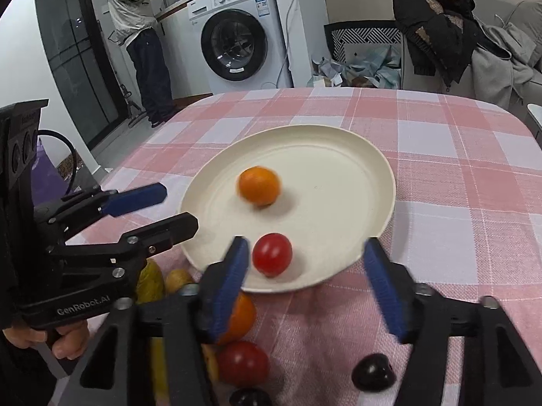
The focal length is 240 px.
Please identify which of the cream plate and the washing machine is nearest the camera.
the cream plate
Would you mind estimating how wide the red tomato @ (271, 255) is? I need it in inches. Round it. Don't use digits.
one inch
The red tomato @ (271, 255) — depth? I need it in inches. Round it. Don't use digits.
six inches
